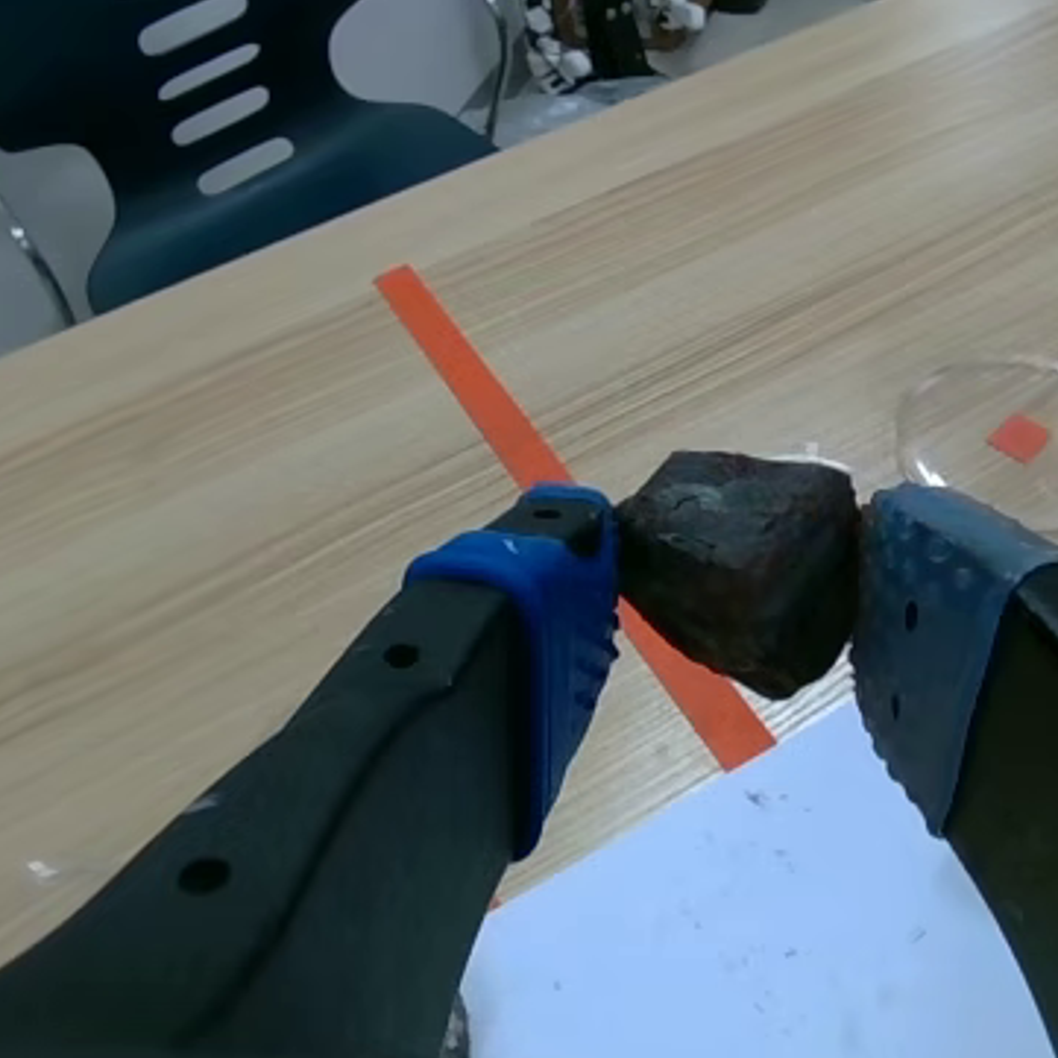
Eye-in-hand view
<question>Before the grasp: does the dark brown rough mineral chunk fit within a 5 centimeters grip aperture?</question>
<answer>yes</answer>
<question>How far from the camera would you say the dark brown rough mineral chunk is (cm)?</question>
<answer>13.1 centimeters</answer>
